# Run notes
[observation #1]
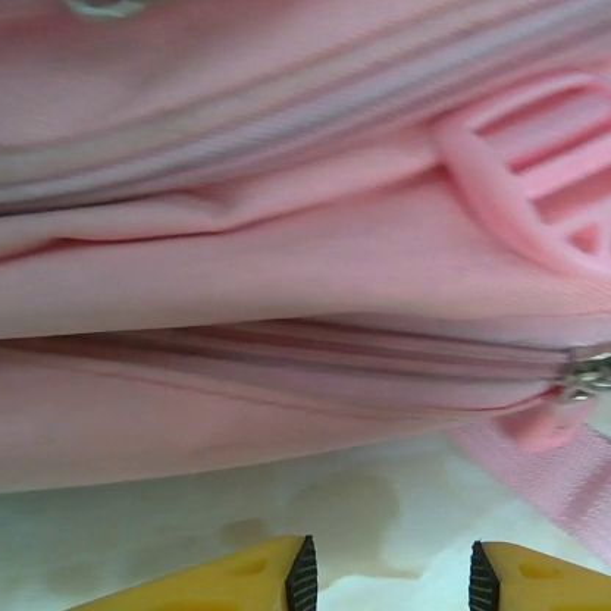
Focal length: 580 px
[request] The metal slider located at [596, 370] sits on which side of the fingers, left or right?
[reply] right
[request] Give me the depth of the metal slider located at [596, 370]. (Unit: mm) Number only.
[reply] 107
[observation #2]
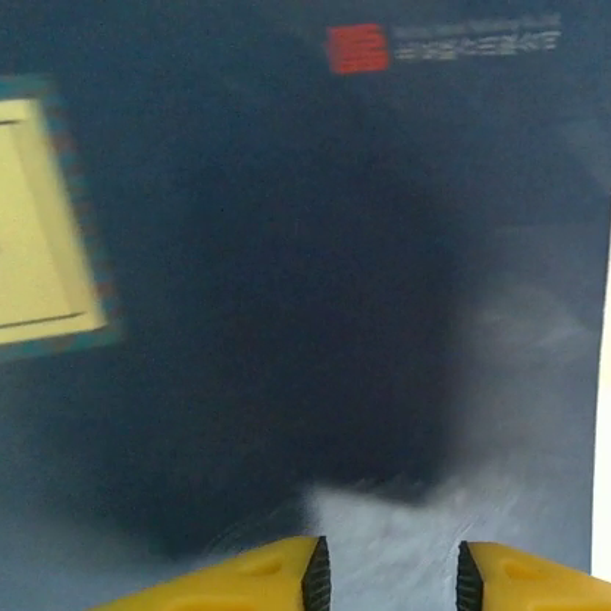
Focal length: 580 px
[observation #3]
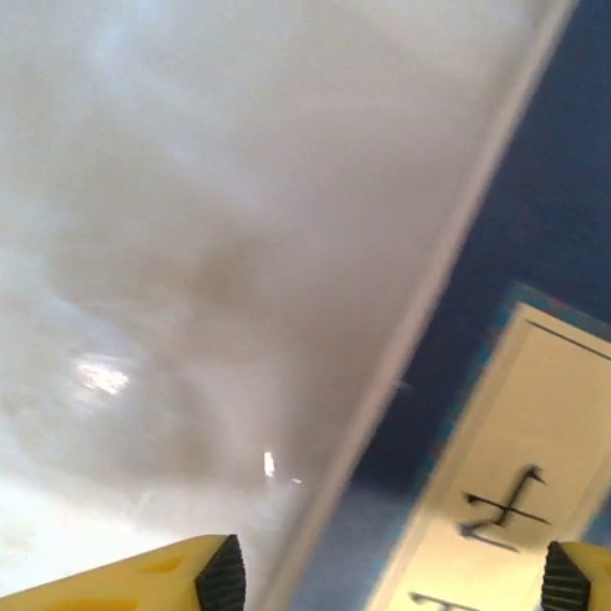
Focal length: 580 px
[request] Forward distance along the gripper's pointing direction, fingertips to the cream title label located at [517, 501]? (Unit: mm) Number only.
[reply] 23
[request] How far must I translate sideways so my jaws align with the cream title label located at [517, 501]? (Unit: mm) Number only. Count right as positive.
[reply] +25
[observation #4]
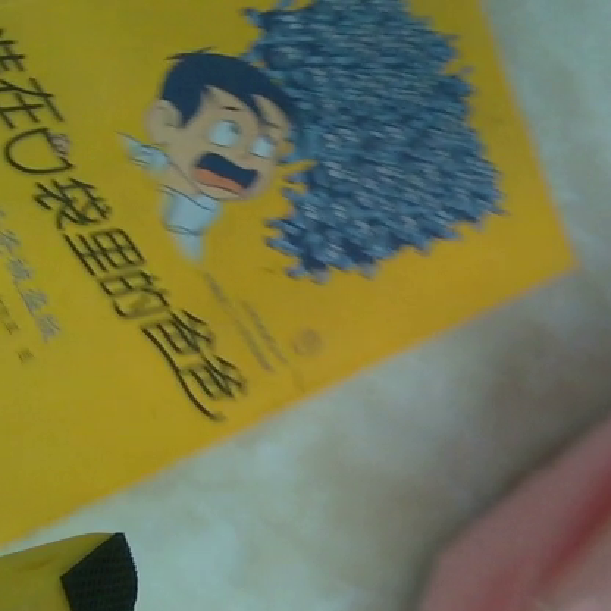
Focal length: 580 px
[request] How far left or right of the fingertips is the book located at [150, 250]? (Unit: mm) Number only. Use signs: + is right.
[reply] -72
